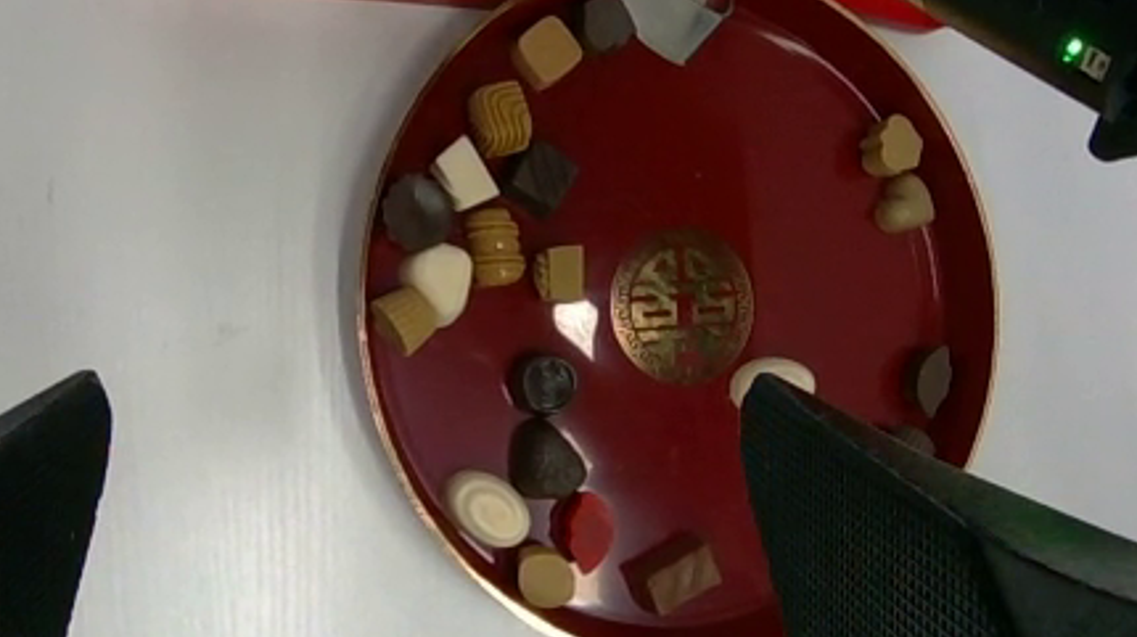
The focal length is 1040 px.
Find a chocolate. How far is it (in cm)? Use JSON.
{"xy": [546, 469], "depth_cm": 42.2}
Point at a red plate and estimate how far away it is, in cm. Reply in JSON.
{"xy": [728, 146], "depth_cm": 47.2}
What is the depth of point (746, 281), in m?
0.470
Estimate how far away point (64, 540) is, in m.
0.131
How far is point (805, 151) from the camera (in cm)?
48.4
